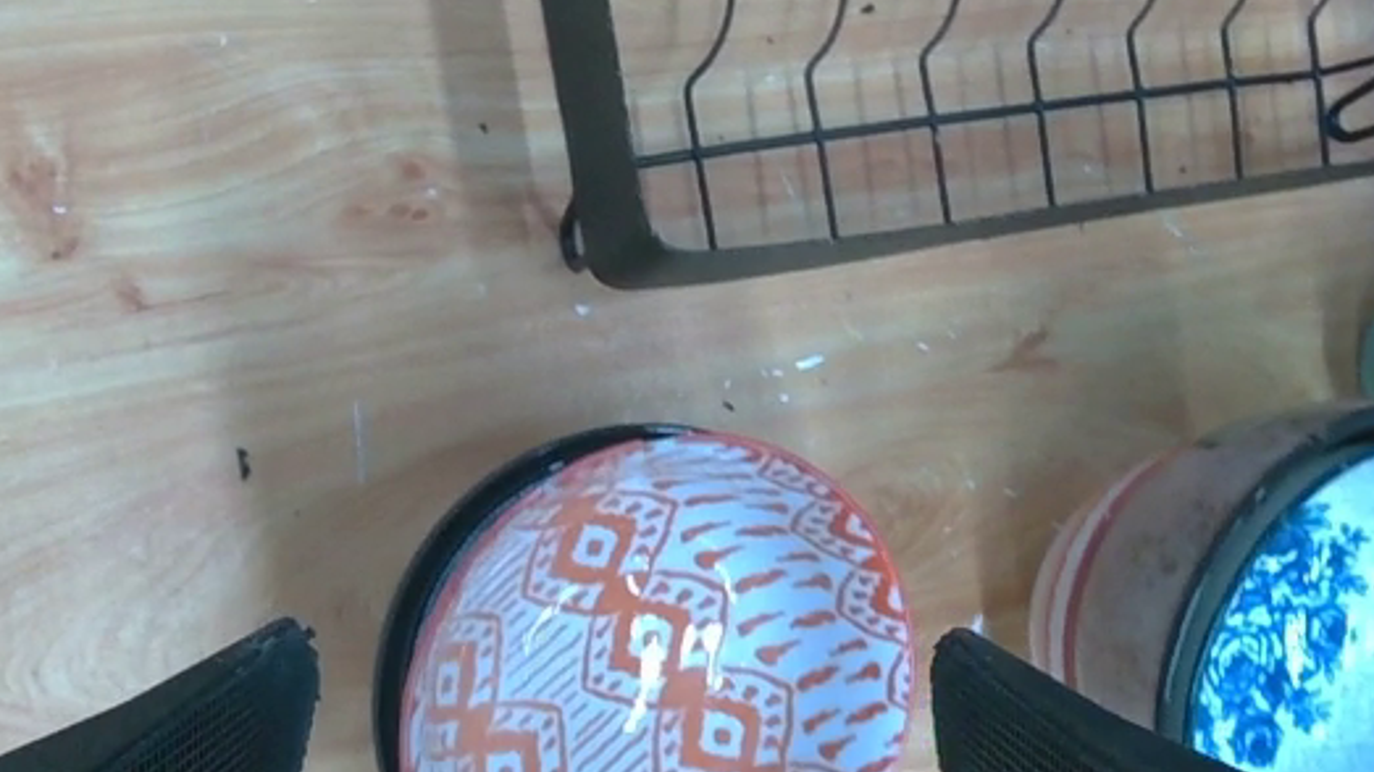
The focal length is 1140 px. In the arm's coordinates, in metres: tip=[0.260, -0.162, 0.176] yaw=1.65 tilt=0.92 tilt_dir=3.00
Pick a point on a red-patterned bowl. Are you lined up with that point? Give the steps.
Red-patterned bowl: at (647, 657)
Going straight down, the gripper lands at: (491, 587)
Error right in the image: about 0.043 m
Error up in the image: about -0.019 m
Image right, in the arm's axes = (cos(yaw), sin(yaw)) = (cos(1.65), sin(1.65)) = (-0.079, 0.997)
Image up, in the arm's axes = (-sin(yaw), cos(yaw)) = (-0.997, -0.079)
Move = error right * image right + error up * image up = 0.043 * (-0.079, 0.997) + (-0.019) * (-0.997, -0.079) = (0.016, 0.044) m
Target = tip + move = (0.260, -0.162) + (0.016, 0.044) = (0.276, -0.118) m
Distance to move = sqrt(0.016^2 + 0.044^2) = 0.047 m
Lined up (within 0.02 m)? 0.047 >= 0.02, so no
